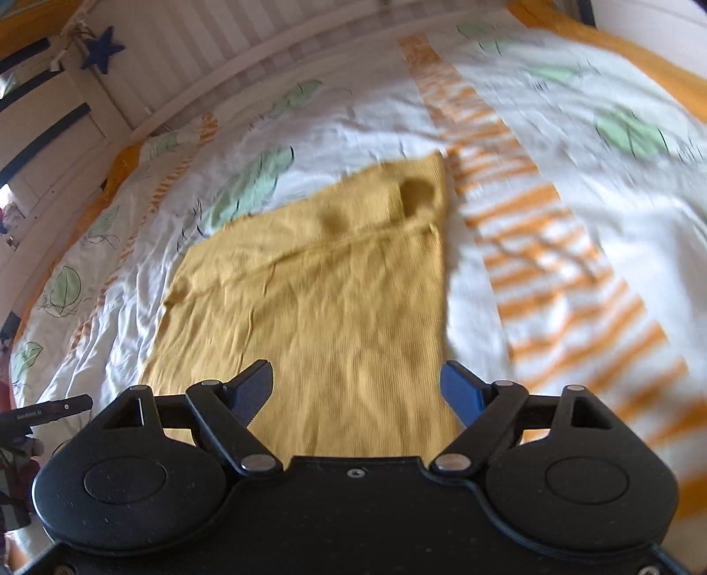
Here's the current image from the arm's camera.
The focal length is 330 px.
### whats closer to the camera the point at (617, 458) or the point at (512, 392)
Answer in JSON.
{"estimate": "point at (617, 458)"}

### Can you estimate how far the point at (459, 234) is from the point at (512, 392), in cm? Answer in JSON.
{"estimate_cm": 21.9}

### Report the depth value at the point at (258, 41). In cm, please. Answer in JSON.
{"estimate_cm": 93.6}

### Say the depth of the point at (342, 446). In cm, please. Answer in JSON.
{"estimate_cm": 20.1}

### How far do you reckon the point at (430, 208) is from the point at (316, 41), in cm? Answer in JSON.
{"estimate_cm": 106.3}

